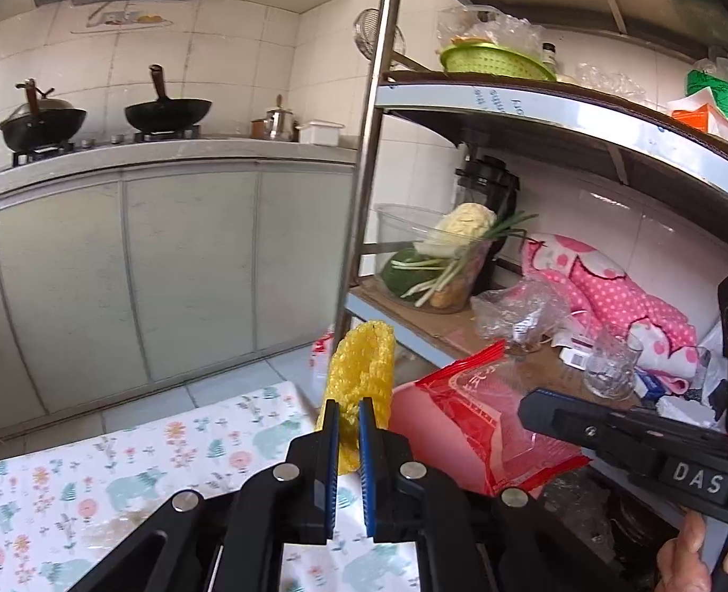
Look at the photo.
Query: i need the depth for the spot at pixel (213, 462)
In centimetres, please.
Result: About 26.5 cm
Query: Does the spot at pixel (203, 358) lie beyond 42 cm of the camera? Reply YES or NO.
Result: YES
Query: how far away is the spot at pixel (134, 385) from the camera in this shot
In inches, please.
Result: About 32.3 in
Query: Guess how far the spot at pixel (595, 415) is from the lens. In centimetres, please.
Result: About 10.5 cm
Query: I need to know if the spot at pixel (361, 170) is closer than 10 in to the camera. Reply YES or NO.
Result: NO
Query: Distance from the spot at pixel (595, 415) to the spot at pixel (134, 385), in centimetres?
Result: About 111.1 cm
